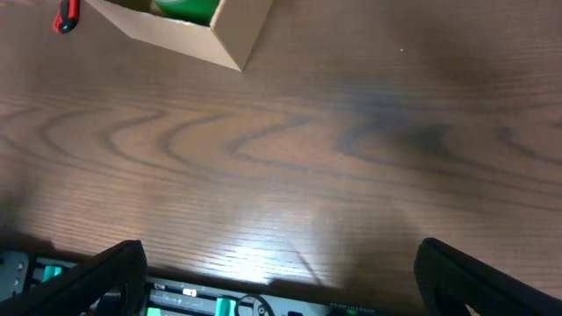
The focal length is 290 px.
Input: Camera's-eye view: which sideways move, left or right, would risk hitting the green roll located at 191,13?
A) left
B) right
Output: A
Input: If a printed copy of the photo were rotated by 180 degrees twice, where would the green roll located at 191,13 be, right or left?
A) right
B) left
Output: B
